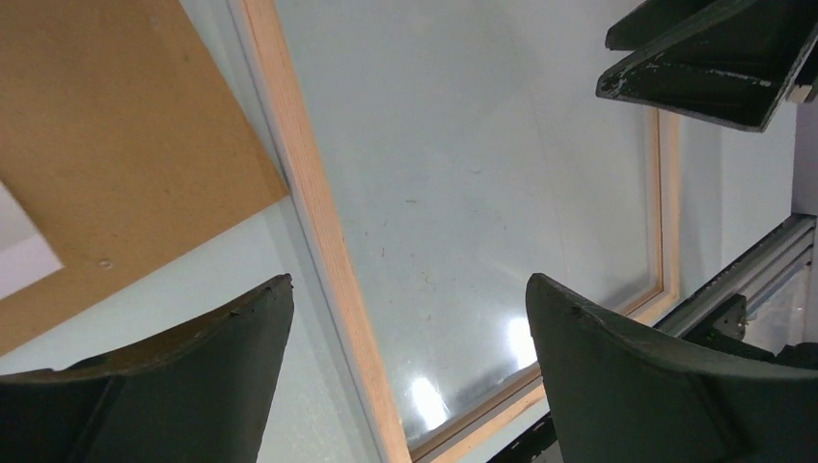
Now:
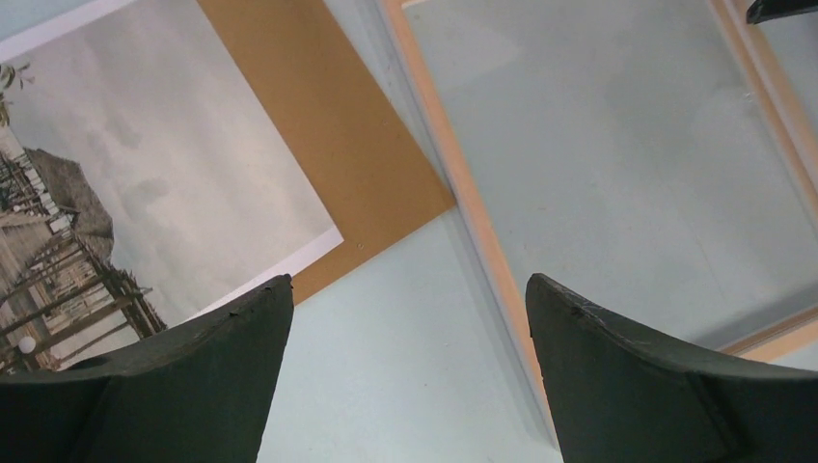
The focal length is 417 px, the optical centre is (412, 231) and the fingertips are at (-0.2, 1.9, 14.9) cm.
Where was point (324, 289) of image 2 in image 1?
[31, 342]
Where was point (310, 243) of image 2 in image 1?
out of view
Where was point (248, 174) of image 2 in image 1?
out of view
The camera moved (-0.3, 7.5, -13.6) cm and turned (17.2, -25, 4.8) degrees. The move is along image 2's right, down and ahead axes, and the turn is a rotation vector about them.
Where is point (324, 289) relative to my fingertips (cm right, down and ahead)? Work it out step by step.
Match in image 1: (31, 342)
Lens distortion: small
With the camera's turn undone = (31, 342) rotated by (-17.2, 25, -4.8) degrees = (269, 468)
Shift in y = 468 - 289 = 179 px
Pixels from centre = 468 - 231 = 237 px
Depth = (focal length * move down - pixels from centre * move ahead) / shift = (417 * 7.5 - 237 * (-13.6)) / 179 = (3127.5 - (-3223.2)) / 179 = 6350.7 / 179 = 35.5 cm
Right of the camera = (x - centre x) * depth / focal length = (324 - 412) * 35.5 / 417 = -7.5 cm
Down from the camera = (y - centre y) * depth / focal length = (289 - 231) * 35.5 / 417 = 4.9 cm
From the fingertips = (right, down, depth) - fingertips = (-7.5, 4.9, 35.5) - (-0.2, 1.9, 14.9) = (-7.3, 3.0, 20.6) cm
Between the fingers? no
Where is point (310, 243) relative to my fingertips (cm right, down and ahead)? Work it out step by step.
Match in image 1: out of view, so can't triangulate
Depth by eye: about 35.0 cm
Right of the camera = (x - centre x) * depth / focal length = (310 - 412) * 35.0 / 417 = -8.6 cm
Down from the camera = (y - centre y) * depth / focal length = (243 - 231) * 35.0 / 417 = 1.0 cm
From the fingertips = (right, down, depth) - fingertips = (-8.6, 1.0, 35.0) - (-0.2, 1.9, 14.9) = (-8.4, -0.9, 20.1) cm
Between the fingers? no
